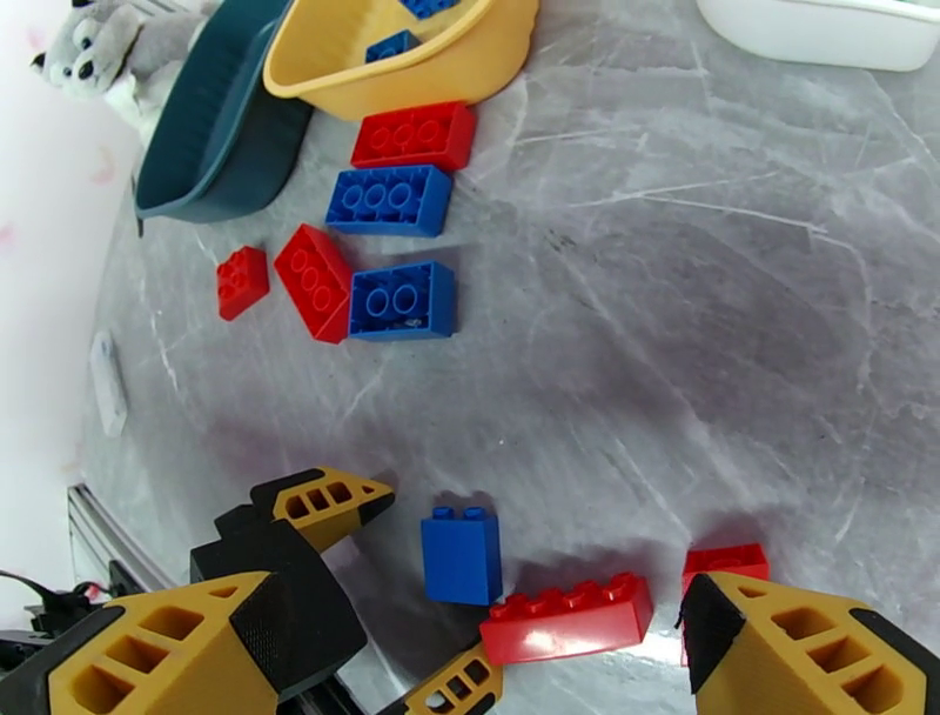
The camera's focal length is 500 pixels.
In this photo, which edge of the long red lego at pixel x=311, y=266 faces toward the small blue lego at pixel x=462, y=547: right or left?
(A) right
(B) left
(A) right
Rotating the picture 90 degrees counterclockwise, which would sit farther right, the long red lego at pixel x=311, y=266 or the small blue lego at pixel x=462, y=547?
(A) the small blue lego
(B) the long red lego
(A) the small blue lego
Suppose the long red lego at pixel x=311, y=266 stays put and the small blue lego at pixel x=462, y=547 gets nudged away from it. Seen from the camera, does the small blue lego at pixel x=462, y=547 slide left or right?
(A) left
(B) right
(B) right
